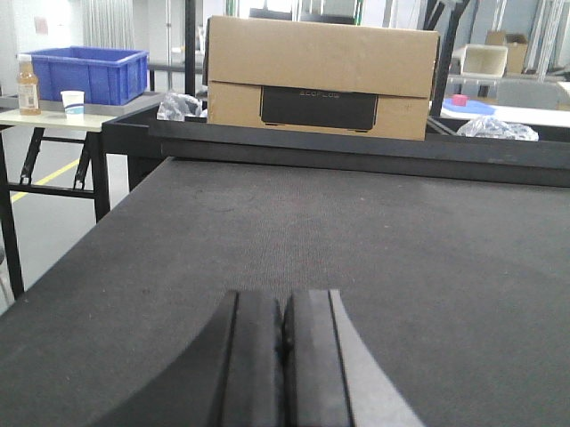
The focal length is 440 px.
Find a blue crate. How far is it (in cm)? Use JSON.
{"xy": [109, 75], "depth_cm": 129.8}
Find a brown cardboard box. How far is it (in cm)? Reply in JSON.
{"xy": [337, 61], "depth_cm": 87.5}
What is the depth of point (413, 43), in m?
0.871
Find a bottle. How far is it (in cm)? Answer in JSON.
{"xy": [28, 93], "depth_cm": 123.9}
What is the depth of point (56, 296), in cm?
44.7
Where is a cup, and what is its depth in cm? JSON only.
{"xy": [74, 106], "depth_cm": 126.6}
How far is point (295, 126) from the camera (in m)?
0.898
